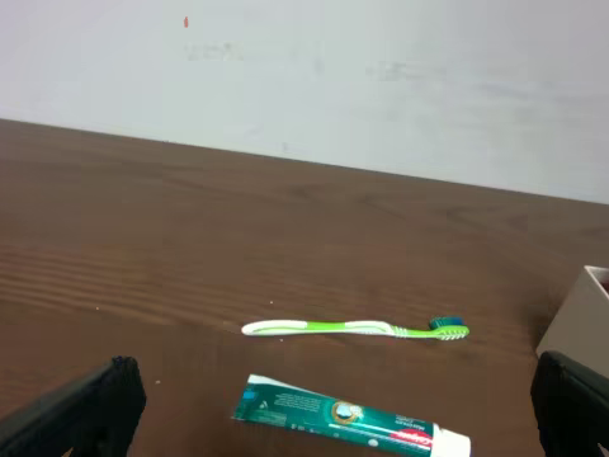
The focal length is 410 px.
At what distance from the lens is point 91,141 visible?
0.591 metres

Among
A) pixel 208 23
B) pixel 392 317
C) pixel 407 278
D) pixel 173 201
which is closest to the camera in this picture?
pixel 392 317

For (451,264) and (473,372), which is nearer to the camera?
(473,372)

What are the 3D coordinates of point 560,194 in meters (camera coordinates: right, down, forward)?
(0.389, -0.051, 0.602)

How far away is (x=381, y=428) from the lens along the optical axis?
0.807 feet

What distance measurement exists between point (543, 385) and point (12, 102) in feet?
2.402

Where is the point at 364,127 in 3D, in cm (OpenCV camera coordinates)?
(8.5, -14.2, 57.7)

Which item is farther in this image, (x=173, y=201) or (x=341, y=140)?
(x=341, y=140)

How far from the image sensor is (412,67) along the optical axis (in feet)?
1.732

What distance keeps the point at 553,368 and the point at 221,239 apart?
0.370 m

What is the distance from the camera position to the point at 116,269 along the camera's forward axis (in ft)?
1.214

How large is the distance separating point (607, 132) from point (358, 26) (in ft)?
1.234

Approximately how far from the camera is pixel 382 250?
0.438 m

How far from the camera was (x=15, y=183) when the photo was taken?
47.5 cm

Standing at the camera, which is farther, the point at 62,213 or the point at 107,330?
the point at 62,213

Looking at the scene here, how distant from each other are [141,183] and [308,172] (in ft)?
0.717

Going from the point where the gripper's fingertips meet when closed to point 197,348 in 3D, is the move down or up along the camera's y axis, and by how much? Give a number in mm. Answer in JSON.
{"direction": "down", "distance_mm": 54}

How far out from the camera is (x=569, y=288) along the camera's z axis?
413mm

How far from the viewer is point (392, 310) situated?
1.184 feet

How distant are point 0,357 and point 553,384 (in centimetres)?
32.9

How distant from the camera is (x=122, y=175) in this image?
51.6cm

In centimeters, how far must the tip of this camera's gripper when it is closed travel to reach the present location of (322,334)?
24.0

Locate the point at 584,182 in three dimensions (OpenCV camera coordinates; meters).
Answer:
(0.418, -0.069, 0.588)

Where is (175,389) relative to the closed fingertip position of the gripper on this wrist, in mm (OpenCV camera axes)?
(-89, 72, 181)

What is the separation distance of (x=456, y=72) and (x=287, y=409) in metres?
0.463

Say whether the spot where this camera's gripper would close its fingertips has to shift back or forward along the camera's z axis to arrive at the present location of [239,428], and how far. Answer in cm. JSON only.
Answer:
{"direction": "forward", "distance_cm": 16.1}

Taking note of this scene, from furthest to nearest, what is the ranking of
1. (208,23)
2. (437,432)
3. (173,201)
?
(208,23)
(173,201)
(437,432)
